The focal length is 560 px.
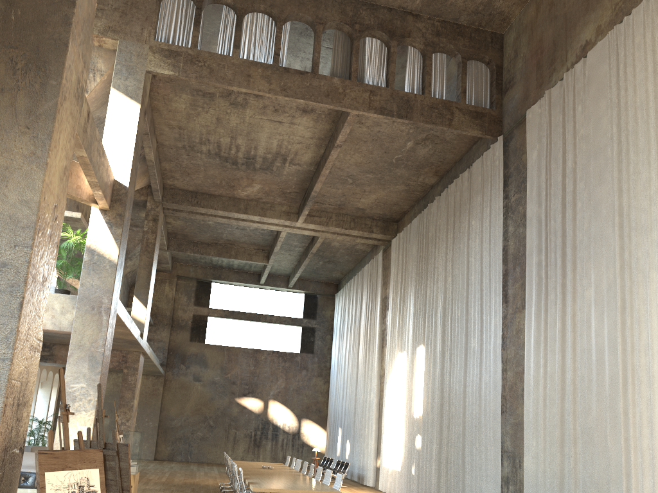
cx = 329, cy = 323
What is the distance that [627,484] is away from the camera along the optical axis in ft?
26.0

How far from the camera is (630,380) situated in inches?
317

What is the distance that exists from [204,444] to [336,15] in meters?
19.7

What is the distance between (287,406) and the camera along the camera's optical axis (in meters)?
27.7

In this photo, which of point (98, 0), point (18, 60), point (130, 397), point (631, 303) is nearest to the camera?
point (18, 60)

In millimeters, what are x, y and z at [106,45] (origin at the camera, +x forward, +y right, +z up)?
(11737, -4628, 5774)

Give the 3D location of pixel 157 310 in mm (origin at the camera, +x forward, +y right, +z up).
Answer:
(26826, -8165, 590)

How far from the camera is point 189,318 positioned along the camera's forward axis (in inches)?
1080

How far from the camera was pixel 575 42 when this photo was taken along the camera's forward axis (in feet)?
35.0

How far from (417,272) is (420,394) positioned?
151 inches

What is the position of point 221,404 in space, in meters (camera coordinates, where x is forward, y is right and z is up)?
(27.05, -5.16, -3.90)

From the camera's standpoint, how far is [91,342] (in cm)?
1039

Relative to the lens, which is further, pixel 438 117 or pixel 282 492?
pixel 438 117

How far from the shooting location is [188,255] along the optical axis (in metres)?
26.0

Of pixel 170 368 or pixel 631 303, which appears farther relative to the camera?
pixel 170 368

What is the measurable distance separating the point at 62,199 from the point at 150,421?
22.9 metres

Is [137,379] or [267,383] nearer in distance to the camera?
[137,379]

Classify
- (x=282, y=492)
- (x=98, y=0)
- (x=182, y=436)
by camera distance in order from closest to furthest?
(x=282, y=492) → (x=98, y=0) → (x=182, y=436)

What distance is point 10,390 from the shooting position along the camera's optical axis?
12.5 ft

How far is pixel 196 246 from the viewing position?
23980 mm

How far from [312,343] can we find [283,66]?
17.3m

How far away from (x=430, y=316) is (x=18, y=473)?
12663 millimetres

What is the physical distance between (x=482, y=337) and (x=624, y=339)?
4482 mm
